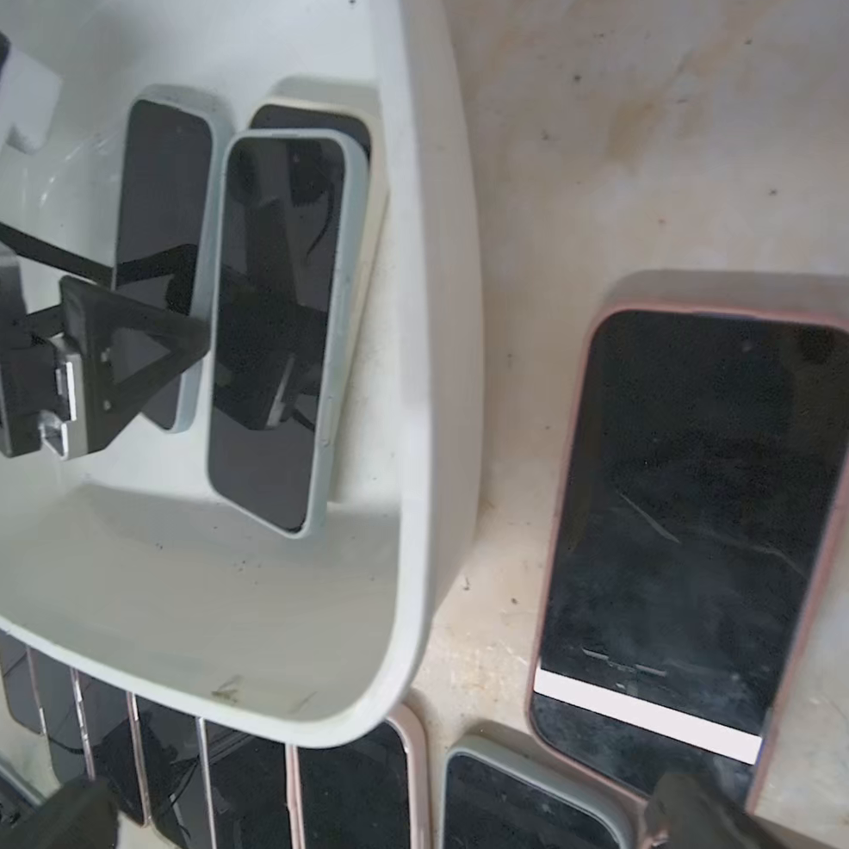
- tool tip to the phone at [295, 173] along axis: 17.9 cm.
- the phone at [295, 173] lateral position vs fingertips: Left 3.7 cm.
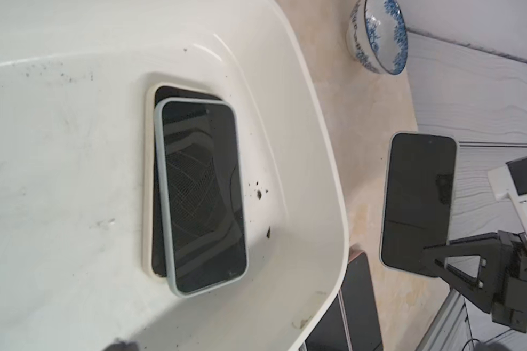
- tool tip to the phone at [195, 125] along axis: 21.6 cm.
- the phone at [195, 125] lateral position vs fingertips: Left 8.2 cm.
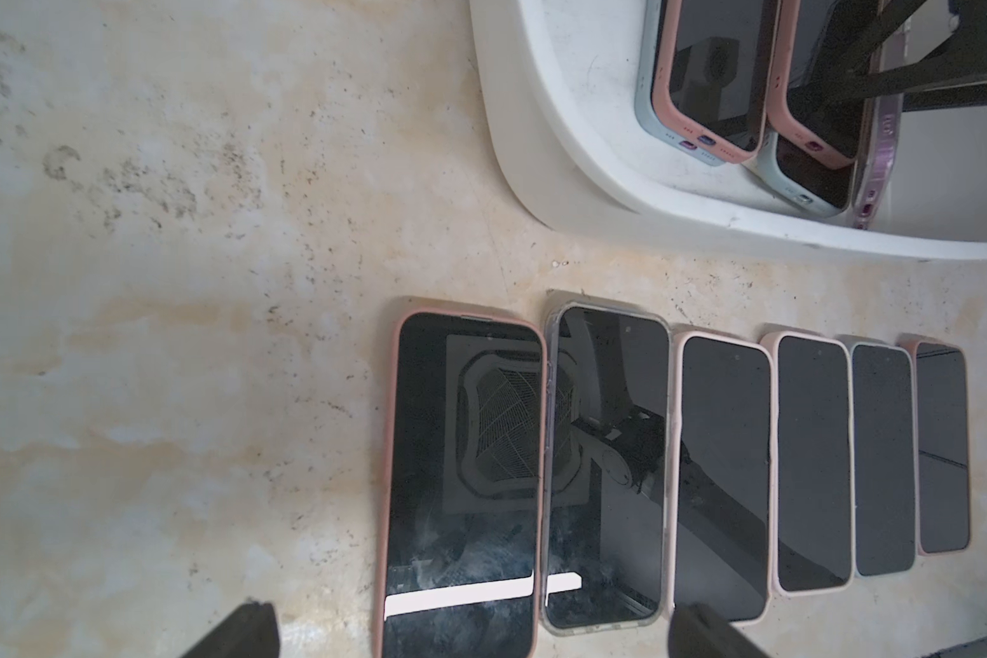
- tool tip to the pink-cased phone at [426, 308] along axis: 11.2 cm.
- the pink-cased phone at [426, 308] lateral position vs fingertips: Left 1.3 cm.
